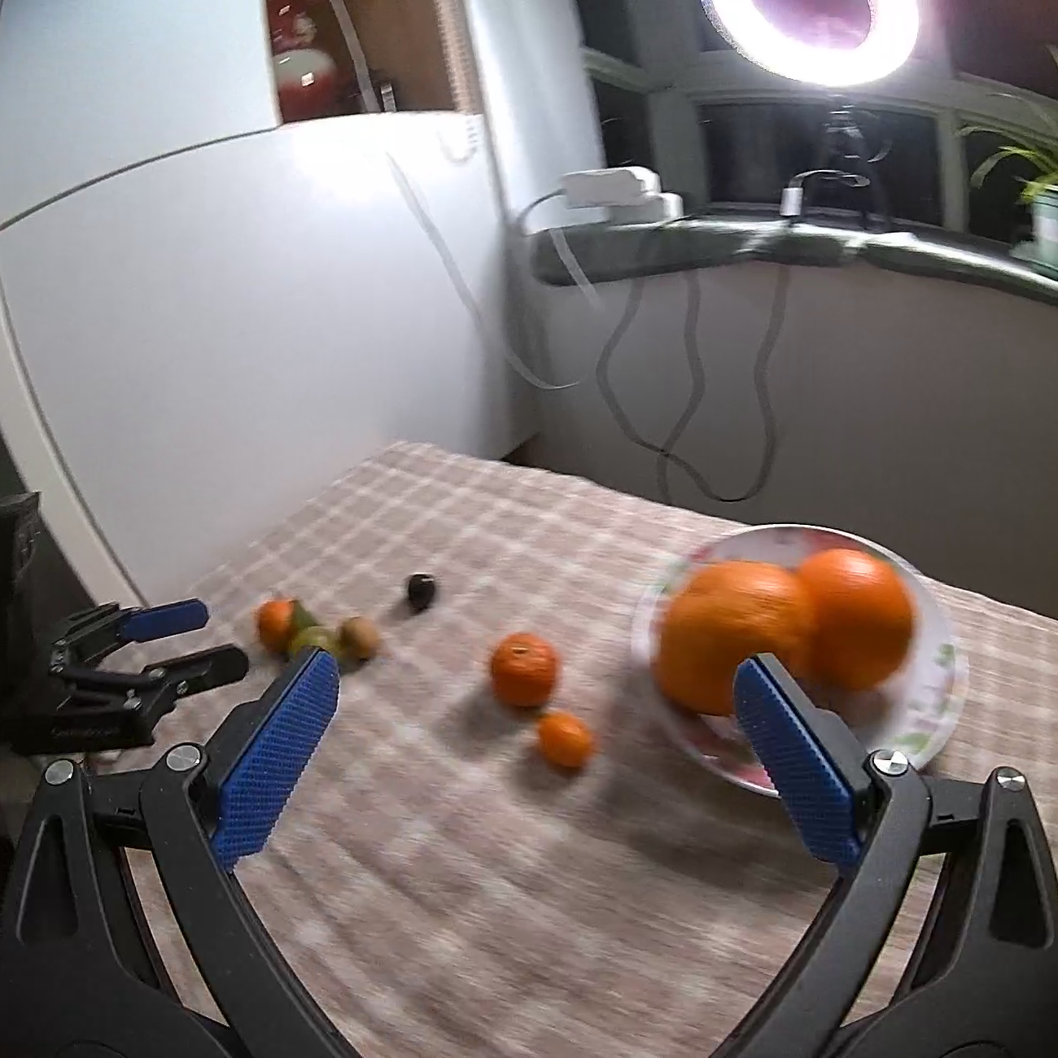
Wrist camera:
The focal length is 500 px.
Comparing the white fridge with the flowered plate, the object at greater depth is the white fridge.
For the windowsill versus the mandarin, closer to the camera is the mandarin.
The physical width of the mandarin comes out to 1.4 inches.
